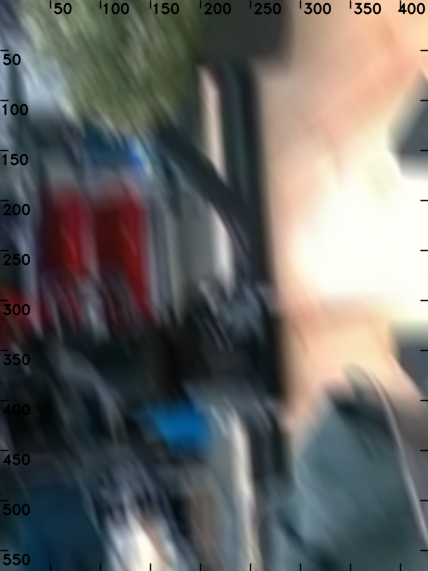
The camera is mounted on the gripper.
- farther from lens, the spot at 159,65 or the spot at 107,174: The spot at 107,174
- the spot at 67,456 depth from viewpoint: 60.8 cm
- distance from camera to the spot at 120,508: 60.5 cm
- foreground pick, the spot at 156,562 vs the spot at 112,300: The spot at 112,300
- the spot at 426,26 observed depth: 46.5 cm
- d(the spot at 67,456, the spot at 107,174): 401.8 cm
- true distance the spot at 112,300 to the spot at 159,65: 19.4 cm
